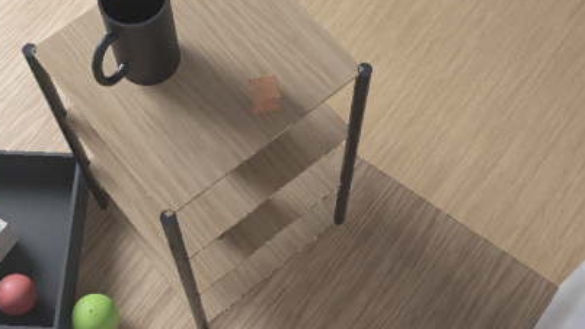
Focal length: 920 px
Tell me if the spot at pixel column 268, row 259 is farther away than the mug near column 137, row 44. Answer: Yes.
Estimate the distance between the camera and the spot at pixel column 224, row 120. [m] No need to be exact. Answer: 0.9 m.
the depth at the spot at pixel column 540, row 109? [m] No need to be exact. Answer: 2.4 m.
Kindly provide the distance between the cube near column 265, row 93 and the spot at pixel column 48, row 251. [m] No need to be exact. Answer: 0.6 m.
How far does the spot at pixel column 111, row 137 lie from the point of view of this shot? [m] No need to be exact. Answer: 0.9 m.
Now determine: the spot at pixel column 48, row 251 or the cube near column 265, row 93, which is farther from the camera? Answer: The spot at pixel column 48, row 251.
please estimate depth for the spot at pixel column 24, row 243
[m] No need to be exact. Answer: 1.3 m.
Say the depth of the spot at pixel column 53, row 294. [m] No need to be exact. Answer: 1.3 m.
